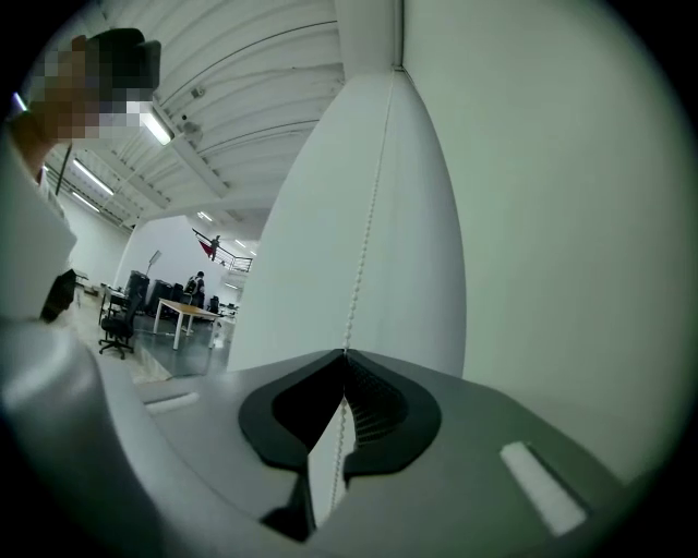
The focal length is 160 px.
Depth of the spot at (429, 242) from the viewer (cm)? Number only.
14.5
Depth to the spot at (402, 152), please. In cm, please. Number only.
19.0
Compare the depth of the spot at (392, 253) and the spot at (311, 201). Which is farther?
spot at (311, 201)
